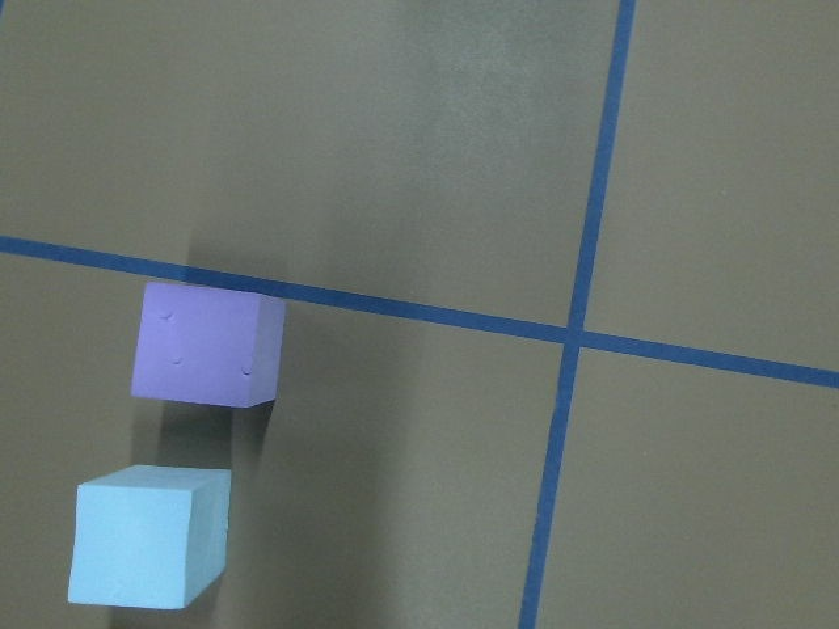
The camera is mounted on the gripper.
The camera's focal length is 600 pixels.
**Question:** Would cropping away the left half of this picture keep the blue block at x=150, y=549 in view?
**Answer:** no

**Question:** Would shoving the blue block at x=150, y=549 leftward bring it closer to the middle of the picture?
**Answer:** no

